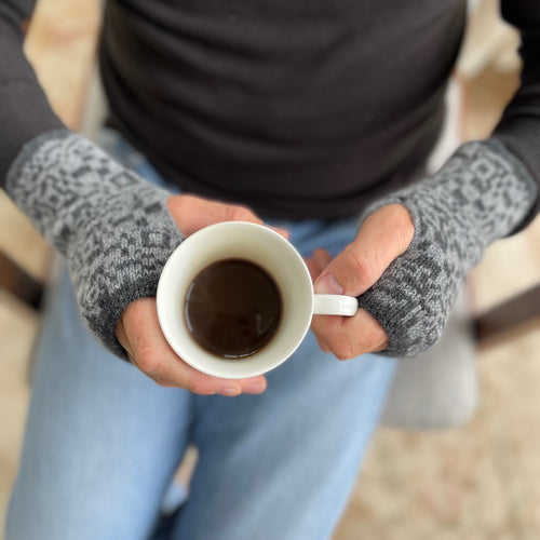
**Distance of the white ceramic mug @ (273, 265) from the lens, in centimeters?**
40.2

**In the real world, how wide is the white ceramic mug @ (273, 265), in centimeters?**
8.3

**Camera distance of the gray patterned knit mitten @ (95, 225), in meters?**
0.405

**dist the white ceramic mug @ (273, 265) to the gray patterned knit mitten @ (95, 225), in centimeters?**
10.5

